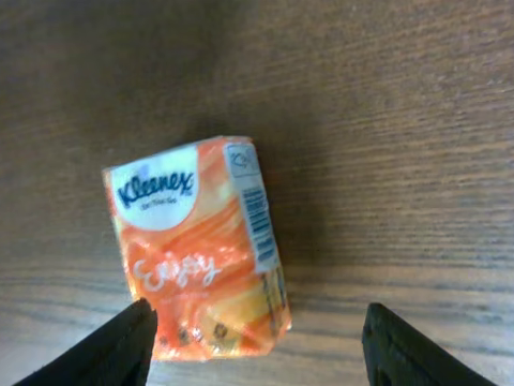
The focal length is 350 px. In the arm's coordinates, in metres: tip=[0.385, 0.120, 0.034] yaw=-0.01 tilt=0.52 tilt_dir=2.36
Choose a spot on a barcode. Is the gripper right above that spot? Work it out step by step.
Barcode: at (258, 219)
Where the gripper would land: (287, 287)
Gap right in the image ≈ -0.010 m
Gap up in the image ≈ 0.024 m
Image right, in the arm's axes = (cos(yaw), sin(yaw)) = (cos(-0.01), sin(-0.01)) = (1.000, -0.010)
Image up, in the arm's axes = (-sin(yaw), cos(yaw)) = (0.010, 1.000)
Move = gap right × image right + gap up × image up = -0.010 × (1.000, -0.010) + 0.024 × (0.010, 1.000) = (-0.010, 0.024) m
New position = tip + move = (0.385, 0.120) + (-0.010, 0.024) = (0.375, 0.144) m
Length of the move = √((-0.010)² + 0.024²) = 0.026 m
Lined up (within 0.02 m)? 0.026 ≥ 0.02, so no
